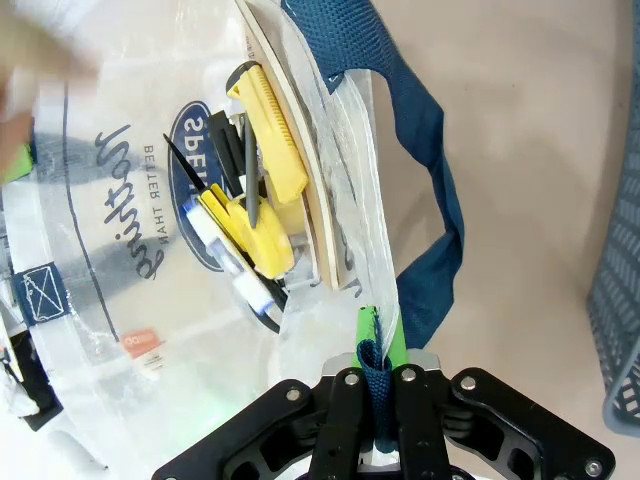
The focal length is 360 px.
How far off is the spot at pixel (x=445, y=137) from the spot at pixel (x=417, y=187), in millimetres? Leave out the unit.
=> 48
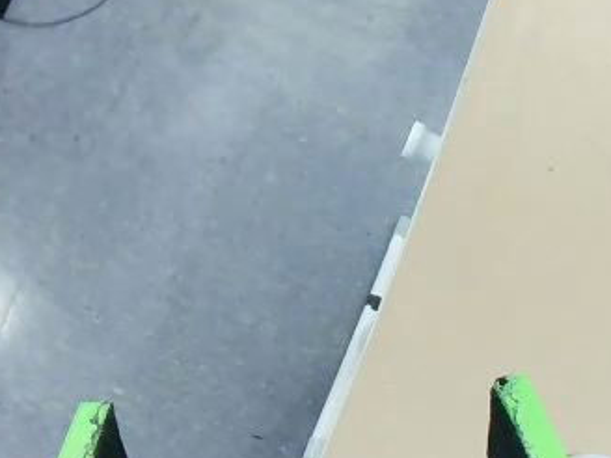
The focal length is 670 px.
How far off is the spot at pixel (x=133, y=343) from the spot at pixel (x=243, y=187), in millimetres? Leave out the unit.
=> 393
